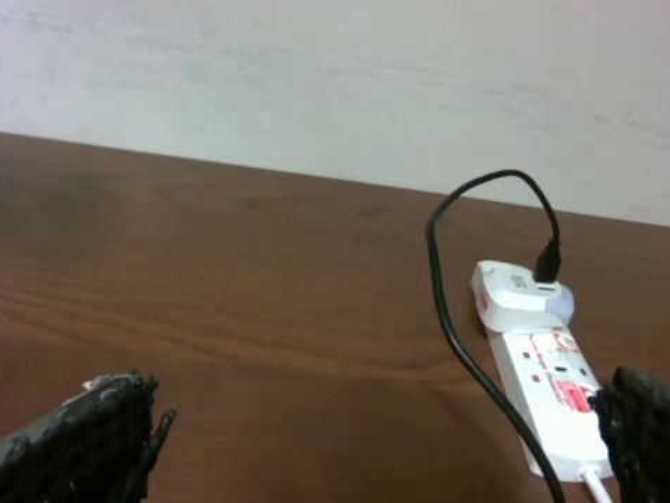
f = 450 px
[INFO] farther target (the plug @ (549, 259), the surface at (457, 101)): surface at (457, 101)
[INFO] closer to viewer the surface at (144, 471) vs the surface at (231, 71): surface at (144, 471)
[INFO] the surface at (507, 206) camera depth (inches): 24.0
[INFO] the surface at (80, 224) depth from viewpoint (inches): 17.8
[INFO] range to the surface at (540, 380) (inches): 11.8
